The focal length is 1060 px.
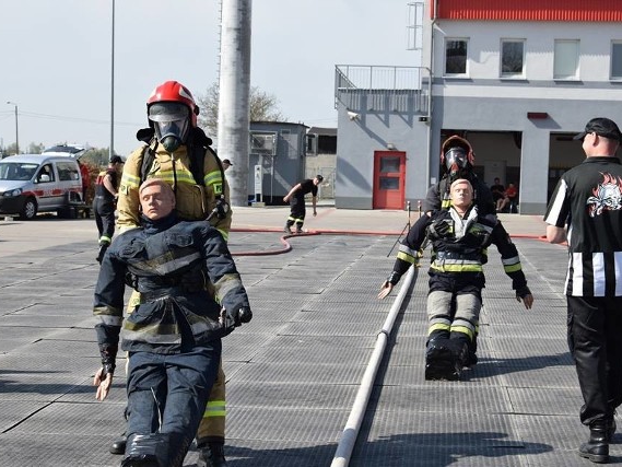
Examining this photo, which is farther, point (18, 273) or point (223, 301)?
point (18, 273)

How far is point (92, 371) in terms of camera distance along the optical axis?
8.11m

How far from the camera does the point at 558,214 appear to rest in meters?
6.07

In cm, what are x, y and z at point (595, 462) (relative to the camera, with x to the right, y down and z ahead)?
(154, 124, 576)

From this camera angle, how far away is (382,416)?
268 inches

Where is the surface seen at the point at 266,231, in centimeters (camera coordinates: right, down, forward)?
(-109, -5, 2590)

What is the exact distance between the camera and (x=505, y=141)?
4373 centimetres

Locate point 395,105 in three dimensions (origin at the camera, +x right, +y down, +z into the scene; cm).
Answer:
(313, -476, 3954)

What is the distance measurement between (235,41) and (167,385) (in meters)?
34.0

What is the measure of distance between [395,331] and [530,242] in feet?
49.6

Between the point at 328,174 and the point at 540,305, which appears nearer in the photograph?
the point at 540,305

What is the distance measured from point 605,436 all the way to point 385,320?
5112 millimetres

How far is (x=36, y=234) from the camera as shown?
2385 centimetres

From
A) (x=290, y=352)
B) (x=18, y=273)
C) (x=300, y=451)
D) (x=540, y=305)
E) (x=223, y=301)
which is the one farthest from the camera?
(x=18, y=273)

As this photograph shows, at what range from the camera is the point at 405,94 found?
3929cm

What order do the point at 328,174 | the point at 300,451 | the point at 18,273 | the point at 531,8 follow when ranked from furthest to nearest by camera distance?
the point at 328,174, the point at 531,8, the point at 18,273, the point at 300,451

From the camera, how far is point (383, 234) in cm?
2590

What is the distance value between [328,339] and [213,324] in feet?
15.6

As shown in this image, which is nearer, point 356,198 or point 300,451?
point 300,451

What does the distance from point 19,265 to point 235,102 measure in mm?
22571

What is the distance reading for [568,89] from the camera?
38.4m

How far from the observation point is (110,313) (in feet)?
17.5

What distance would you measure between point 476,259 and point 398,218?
26421mm
